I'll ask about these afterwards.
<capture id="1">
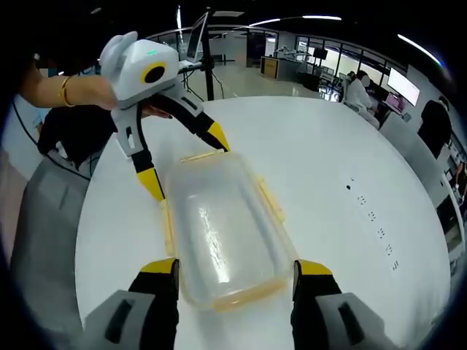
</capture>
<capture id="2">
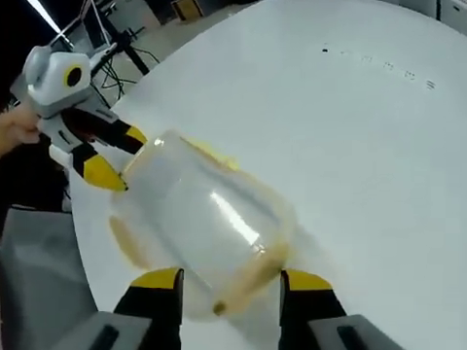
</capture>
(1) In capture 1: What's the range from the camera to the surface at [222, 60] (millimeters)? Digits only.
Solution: 4491
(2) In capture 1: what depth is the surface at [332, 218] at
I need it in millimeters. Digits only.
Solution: 223
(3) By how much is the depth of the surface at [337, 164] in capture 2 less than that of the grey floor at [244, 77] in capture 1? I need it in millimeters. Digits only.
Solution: 3436
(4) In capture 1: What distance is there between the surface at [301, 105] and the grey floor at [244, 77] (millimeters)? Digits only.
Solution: 4264
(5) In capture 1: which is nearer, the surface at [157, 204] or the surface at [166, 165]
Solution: surface at [157, 204]
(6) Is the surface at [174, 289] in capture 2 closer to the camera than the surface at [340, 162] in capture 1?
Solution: yep
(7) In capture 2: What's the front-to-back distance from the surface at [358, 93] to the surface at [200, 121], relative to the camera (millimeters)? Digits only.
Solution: 84
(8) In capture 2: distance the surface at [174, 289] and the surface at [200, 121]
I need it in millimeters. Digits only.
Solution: 282
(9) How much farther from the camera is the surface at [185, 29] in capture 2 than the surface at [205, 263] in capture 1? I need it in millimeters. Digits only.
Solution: 3208
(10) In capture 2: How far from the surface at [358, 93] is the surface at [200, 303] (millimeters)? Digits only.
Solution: 335
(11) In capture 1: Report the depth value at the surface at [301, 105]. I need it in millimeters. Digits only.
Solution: 526
